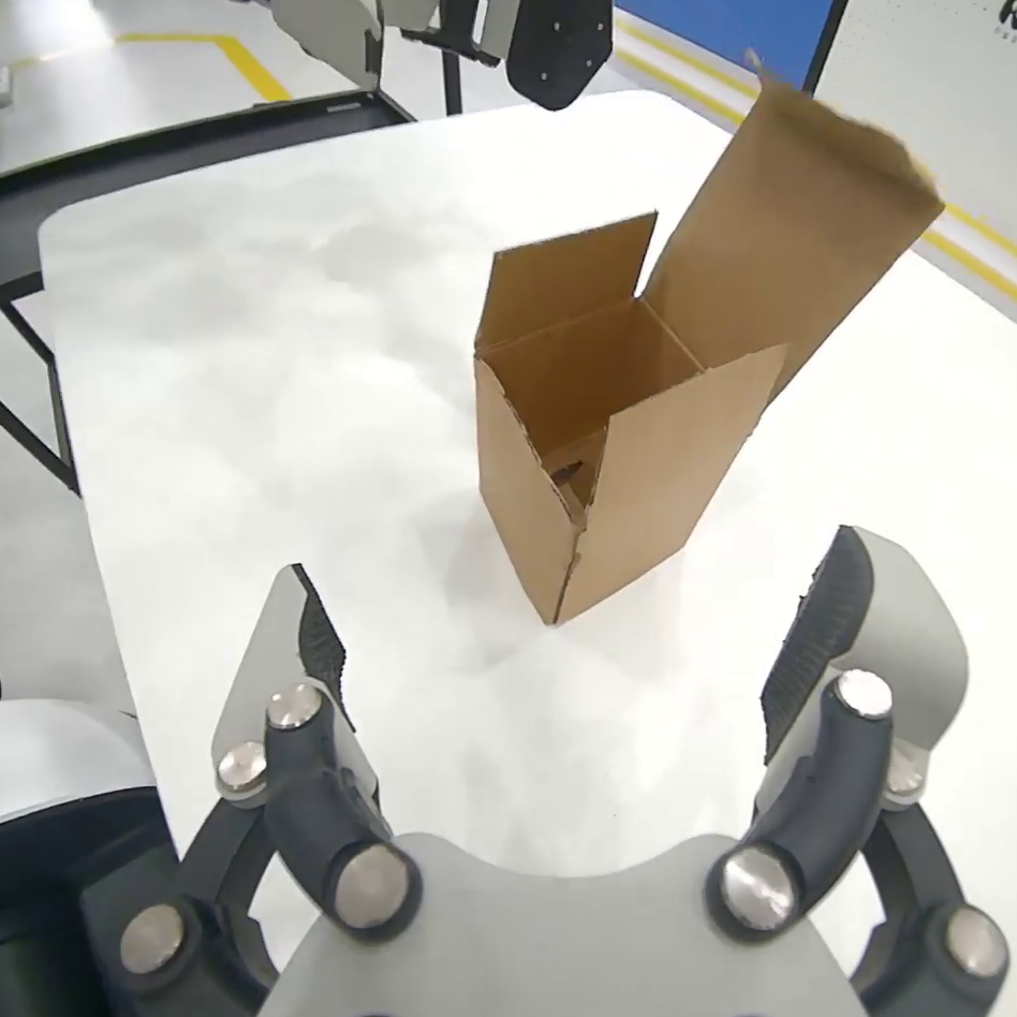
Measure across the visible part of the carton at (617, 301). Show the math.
Real size ≈ 9.4 cm
Edges: (540, 242), (761, 412)
Size in the image = √((761 − 540)² + (412 − 242)²) = 279 px
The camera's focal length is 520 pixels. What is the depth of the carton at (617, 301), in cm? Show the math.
Distance from the camera = focal length × real size ÷ size in the image = 520 × 9.4 ÷ 279 = 17.5 cm
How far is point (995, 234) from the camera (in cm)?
174.1
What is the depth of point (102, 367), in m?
0.28
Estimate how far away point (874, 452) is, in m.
0.30
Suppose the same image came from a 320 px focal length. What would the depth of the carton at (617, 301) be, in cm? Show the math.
Distance from the camera = focal length × real size ÷ size in the image = 320 × 9.4 ÷ 279 = 10.8 cm
